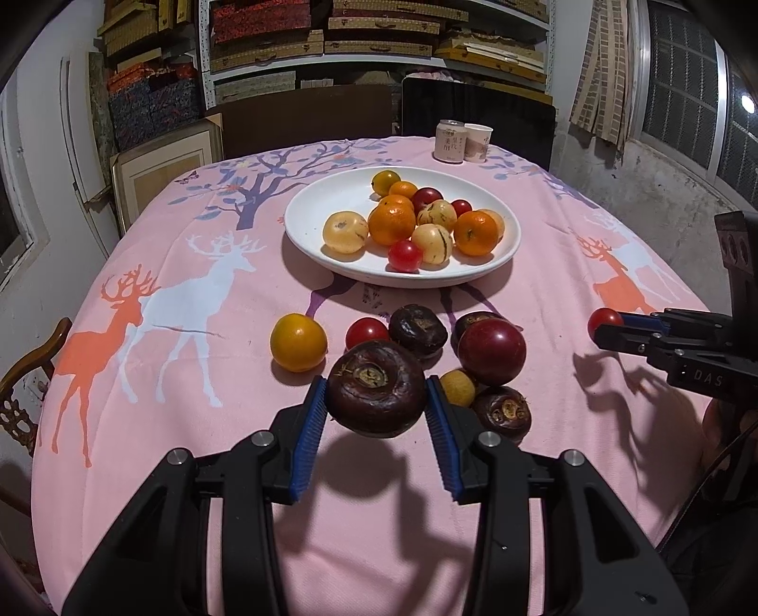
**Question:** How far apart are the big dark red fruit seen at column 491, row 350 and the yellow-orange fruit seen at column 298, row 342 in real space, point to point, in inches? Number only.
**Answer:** 4.5

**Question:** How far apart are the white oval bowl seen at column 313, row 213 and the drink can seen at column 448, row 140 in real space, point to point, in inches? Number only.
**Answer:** 14.7

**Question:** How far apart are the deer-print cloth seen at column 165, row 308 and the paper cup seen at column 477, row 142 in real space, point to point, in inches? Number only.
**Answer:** 24.9

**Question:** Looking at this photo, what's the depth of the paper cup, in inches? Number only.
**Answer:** 20.7

